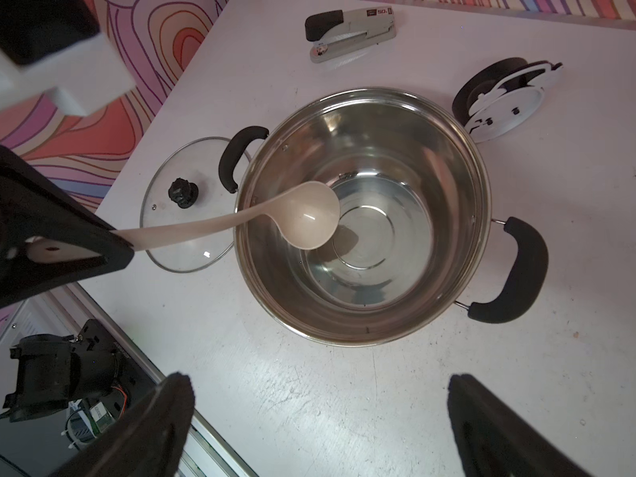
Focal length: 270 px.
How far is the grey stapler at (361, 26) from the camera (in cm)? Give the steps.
Physical span ≈ 14.5 cm
Endpoints: (308, 40), (394, 19)
Span in the image = √((394 − 308)² + (40 − 19)²) = 89 px
Depth = focal length × physical span ÷ span in the image = 270 × 14.5 ÷ 89 = 44.0 cm
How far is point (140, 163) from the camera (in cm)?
57.0
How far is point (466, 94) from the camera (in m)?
0.313
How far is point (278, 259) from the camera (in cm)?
34.8
